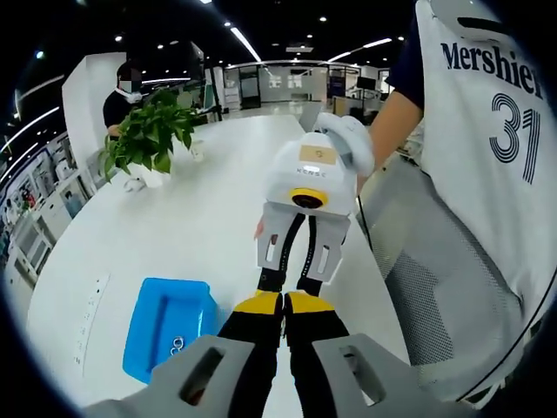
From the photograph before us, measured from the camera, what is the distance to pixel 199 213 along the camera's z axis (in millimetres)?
434

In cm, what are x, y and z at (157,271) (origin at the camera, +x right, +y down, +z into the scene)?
(-24.8, 12.1, 29.2)

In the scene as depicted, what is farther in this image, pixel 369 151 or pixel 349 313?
pixel 349 313

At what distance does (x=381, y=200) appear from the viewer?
349mm

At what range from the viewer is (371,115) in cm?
435.1

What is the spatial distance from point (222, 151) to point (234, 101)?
247.83 inches

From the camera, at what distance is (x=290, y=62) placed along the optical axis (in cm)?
482.7

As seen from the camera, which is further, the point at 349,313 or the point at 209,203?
the point at 209,203

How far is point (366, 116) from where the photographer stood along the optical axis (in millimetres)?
4370

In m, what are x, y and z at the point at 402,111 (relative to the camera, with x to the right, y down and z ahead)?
(0.199, -0.165, 0.223)

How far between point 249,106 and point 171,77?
3048 mm

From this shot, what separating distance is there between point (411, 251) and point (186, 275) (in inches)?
16.18

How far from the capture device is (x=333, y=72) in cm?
492.5

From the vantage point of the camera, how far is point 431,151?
221mm

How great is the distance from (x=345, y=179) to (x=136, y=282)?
0.405 m

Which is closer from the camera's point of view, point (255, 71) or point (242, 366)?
point (242, 366)

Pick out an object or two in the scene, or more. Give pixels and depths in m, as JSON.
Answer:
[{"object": "blue container", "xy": [166, 326], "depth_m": 0.204}, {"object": "potted plant", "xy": [149, 134], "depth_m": 0.391}]

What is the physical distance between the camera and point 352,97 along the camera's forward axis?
4.311 meters
